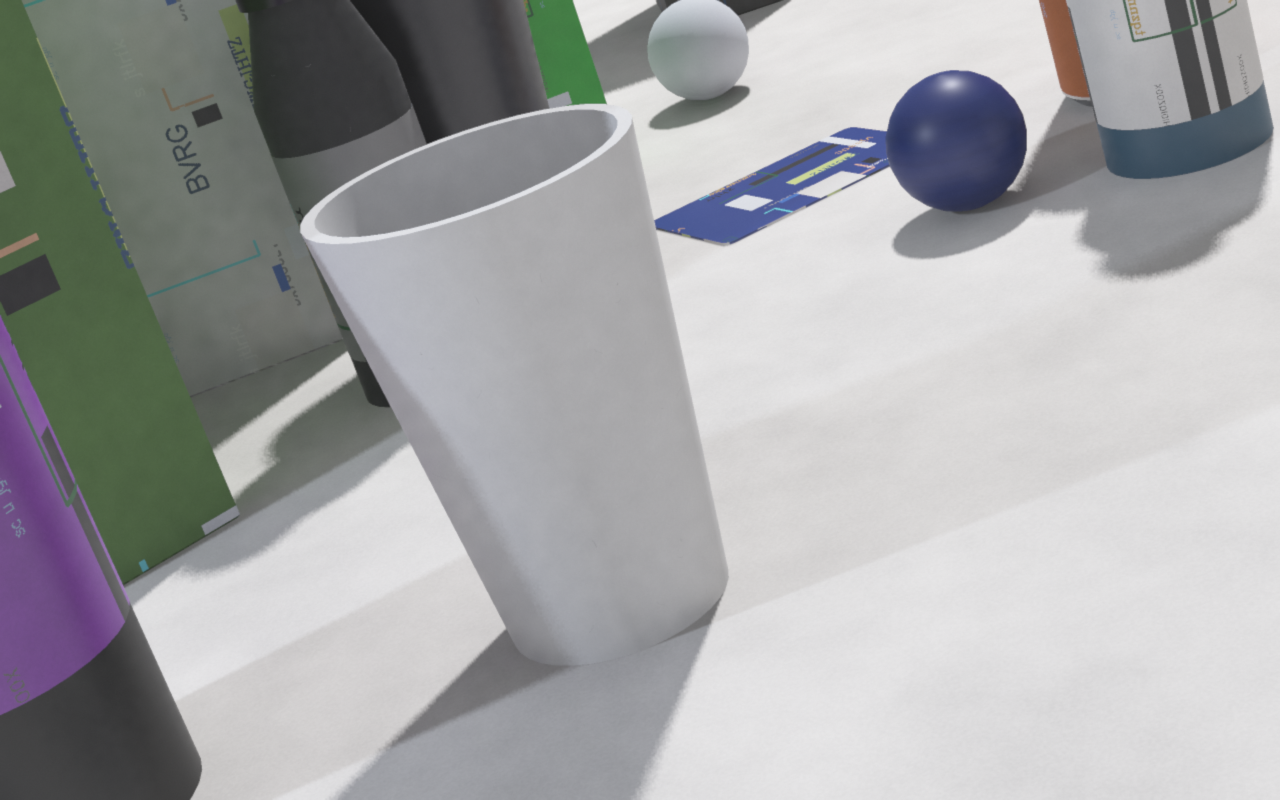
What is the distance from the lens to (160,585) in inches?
21.91

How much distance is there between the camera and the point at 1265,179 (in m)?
0.576

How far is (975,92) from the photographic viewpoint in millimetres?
606

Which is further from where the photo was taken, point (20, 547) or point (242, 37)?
point (242, 37)

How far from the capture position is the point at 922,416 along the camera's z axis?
50.4 centimetres

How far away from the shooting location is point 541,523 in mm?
427

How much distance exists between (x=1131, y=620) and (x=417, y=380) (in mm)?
143

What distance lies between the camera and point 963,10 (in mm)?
847

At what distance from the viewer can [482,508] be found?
0.430m

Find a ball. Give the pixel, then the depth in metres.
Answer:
[698,49], 0.819 metres

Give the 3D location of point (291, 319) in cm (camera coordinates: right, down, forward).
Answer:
(-11.3, -2.6, 69.7)

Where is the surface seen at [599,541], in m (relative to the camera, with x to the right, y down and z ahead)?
(-0.008, 0.028, 0.429)

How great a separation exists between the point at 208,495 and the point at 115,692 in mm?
154

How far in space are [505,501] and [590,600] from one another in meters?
0.028

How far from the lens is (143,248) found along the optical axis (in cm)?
67.9

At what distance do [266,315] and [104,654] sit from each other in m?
0.281

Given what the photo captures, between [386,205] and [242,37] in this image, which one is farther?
[242,37]
